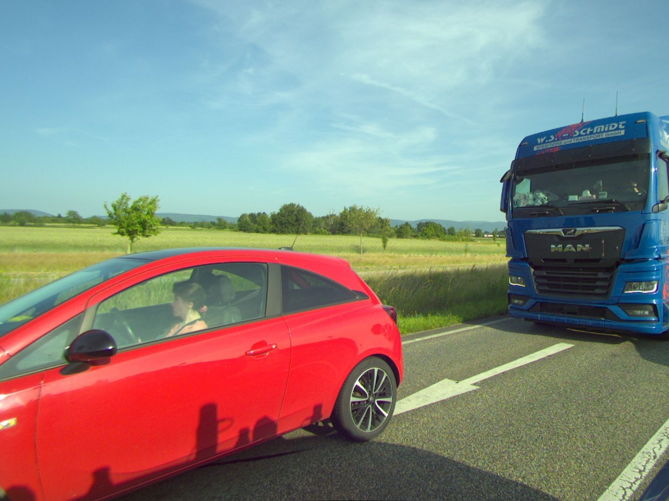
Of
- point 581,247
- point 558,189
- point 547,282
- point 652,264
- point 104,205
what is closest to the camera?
point 652,264

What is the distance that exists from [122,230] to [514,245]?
892 inches

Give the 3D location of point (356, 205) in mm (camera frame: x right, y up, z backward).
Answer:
(1798, 3428, -32909)

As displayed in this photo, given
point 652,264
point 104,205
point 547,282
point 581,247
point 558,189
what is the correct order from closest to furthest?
point 652,264
point 581,247
point 547,282
point 558,189
point 104,205

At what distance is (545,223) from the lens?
706 centimetres

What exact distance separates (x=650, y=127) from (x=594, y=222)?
158 cm

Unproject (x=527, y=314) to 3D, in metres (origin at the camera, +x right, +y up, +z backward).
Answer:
(3.49, -1.12, -7.34)

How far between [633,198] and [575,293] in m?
1.66

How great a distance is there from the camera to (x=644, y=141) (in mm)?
6145

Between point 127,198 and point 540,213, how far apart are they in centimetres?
2542

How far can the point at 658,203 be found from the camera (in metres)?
5.90

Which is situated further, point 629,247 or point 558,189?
point 558,189

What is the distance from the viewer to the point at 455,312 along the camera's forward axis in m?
9.19

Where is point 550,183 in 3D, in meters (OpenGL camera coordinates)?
(4.72, 1.40, -8.81)

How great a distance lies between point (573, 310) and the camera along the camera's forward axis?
700 cm

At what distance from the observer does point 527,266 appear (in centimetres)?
731

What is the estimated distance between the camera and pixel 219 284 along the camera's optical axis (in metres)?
3.32

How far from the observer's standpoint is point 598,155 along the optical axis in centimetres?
648

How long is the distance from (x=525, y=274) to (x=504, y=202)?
4.84 ft

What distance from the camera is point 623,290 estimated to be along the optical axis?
20.3 feet

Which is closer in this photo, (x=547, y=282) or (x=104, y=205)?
(x=547, y=282)

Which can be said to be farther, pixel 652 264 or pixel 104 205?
pixel 104 205

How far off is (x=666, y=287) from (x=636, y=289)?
0.45 m
